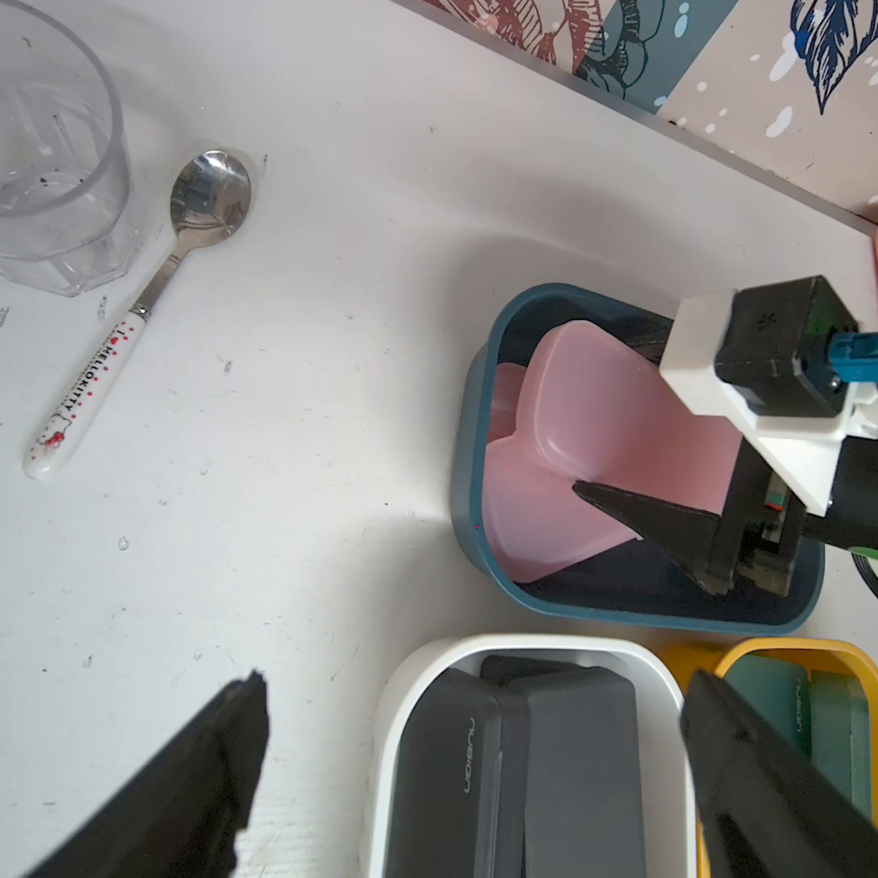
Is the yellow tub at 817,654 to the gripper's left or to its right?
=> right
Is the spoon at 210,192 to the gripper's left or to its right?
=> left
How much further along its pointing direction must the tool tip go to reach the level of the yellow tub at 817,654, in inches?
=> about 6.5in
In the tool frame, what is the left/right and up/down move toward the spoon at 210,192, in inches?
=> left 5.5in; up 2.3in
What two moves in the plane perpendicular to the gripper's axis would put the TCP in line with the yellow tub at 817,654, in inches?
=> right 8.5in; down 7.6in
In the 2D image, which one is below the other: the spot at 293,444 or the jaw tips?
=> the jaw tips
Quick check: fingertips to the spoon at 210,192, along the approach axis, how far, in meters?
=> about 0.230m
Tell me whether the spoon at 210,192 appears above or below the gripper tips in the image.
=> above
